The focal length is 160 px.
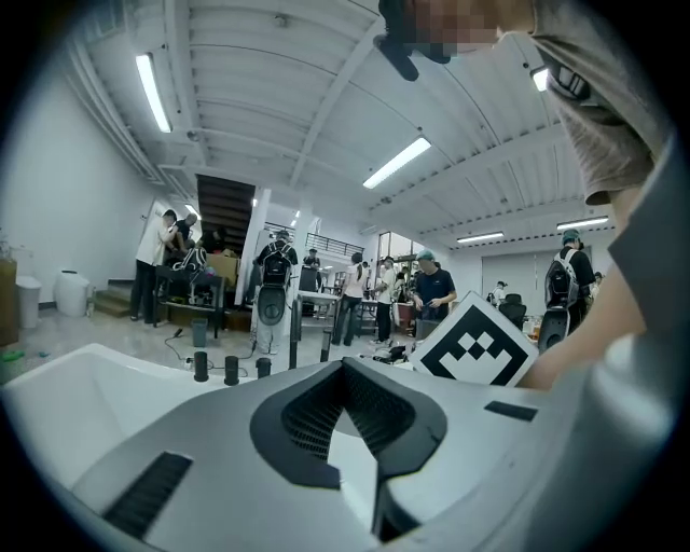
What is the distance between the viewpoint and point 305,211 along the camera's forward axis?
307.7 centimetres

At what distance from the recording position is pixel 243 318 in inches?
108.39

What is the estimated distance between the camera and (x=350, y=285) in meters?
3.31

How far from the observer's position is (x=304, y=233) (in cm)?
306.9

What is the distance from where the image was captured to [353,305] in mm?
3358

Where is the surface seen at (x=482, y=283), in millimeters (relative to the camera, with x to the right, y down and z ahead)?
(4196, 160, 4157)

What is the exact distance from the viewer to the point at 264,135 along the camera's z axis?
169.8cm

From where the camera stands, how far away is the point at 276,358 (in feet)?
6.42

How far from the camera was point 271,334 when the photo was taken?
2.08m

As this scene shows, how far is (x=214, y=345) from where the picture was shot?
1.89m
